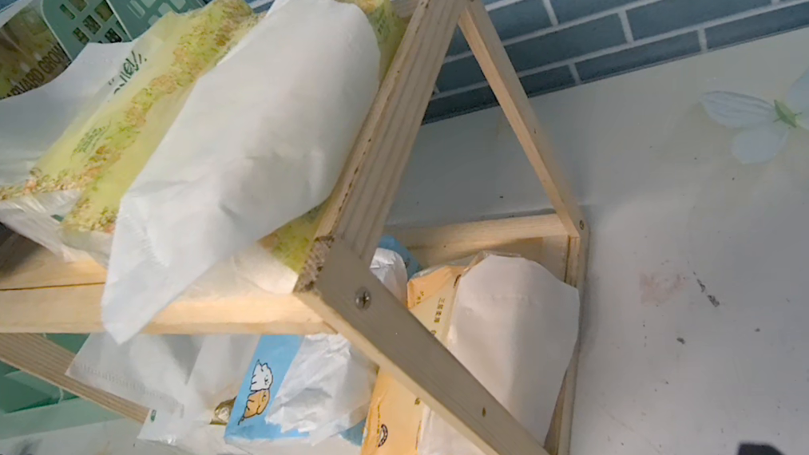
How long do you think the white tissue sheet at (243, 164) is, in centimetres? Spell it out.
Thirteen centimetres
